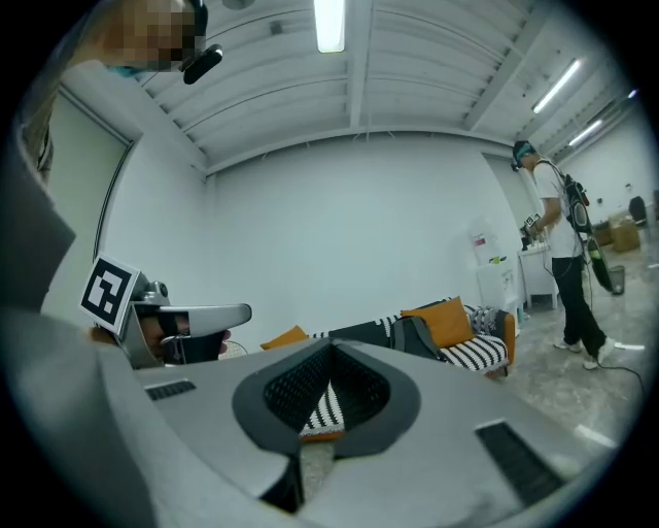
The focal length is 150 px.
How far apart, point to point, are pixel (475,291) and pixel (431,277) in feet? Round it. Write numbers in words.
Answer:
Two feet.
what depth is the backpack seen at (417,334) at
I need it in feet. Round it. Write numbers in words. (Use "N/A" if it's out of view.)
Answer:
Three feet.
